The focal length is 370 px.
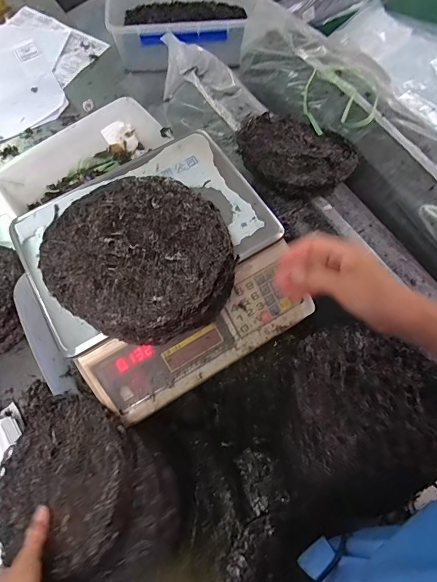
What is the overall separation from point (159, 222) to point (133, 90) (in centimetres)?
86.2

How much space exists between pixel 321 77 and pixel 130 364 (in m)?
0.654

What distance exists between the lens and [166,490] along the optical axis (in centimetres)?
44.4

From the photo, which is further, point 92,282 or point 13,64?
point 13,64

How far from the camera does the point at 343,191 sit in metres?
0.673

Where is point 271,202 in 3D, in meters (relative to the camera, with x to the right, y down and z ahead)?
(0.095, -0.160, 0.665)

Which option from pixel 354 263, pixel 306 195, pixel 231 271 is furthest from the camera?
pixel 306 195

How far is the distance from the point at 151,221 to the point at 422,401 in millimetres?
406

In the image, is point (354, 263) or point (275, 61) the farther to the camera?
point (275, 61)

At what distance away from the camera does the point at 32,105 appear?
97.8 cm

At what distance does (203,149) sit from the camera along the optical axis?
553 mm

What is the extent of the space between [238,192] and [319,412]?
31.0 centimetres

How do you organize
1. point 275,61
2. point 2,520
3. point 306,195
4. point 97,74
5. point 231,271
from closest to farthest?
1. point 231,271
2. point 2,520
3. point 306,195
4. point 275,61
5. point 97,74

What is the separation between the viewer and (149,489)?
0.435 meters

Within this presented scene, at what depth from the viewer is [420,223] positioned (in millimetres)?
635

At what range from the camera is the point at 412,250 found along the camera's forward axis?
668 millimetres

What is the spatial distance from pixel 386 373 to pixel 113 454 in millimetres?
360

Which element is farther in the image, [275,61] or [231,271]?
[275,61]

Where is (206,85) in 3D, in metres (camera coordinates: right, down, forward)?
(-0.024, -0.418, 0.755)

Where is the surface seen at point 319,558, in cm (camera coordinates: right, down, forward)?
(10.7, 28.3, 39.1)

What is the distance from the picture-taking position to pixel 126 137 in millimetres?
862

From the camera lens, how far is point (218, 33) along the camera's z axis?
1030 millimetres

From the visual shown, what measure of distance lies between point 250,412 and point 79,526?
0.977ft
